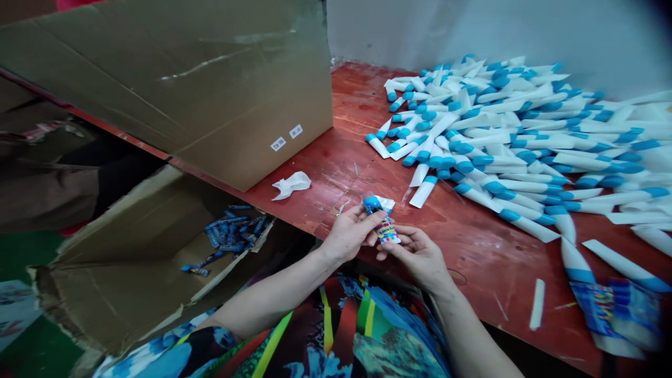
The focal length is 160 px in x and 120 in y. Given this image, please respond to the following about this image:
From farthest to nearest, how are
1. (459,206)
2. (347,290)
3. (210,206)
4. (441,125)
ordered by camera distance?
(210,206), (441,125), (459,206), (347,290)

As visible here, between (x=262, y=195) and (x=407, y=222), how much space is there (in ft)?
1.200

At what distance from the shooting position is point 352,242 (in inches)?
9.83

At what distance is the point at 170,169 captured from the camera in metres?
0.524

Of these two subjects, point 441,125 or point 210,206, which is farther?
point 210,206

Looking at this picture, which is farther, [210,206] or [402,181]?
[210,206]

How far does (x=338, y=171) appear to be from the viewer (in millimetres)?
455

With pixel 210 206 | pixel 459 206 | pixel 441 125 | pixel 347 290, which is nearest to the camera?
pixel 347 290

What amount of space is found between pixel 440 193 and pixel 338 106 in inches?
19.96

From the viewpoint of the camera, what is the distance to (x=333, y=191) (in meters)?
0.425

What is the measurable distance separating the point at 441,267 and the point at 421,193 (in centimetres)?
20.7

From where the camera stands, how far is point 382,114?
554mm

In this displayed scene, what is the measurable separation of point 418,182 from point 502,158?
0.681 ft

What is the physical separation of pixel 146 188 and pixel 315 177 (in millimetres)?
537

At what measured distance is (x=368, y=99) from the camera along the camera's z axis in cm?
59.6

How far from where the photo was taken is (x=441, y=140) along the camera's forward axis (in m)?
0.450

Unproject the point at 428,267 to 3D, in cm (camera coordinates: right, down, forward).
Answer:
(14.8, 15.3, 24.2)

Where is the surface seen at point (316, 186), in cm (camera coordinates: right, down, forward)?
(-3.2, -0.9, 43.7)

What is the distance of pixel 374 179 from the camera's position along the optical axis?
17.20 inches

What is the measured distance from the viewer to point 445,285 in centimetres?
23.8

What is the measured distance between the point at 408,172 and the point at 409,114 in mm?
253

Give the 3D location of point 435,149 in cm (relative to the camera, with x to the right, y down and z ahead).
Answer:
(27.5, -13.3, 42.0)

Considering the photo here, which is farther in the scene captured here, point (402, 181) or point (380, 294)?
point (402, 181)
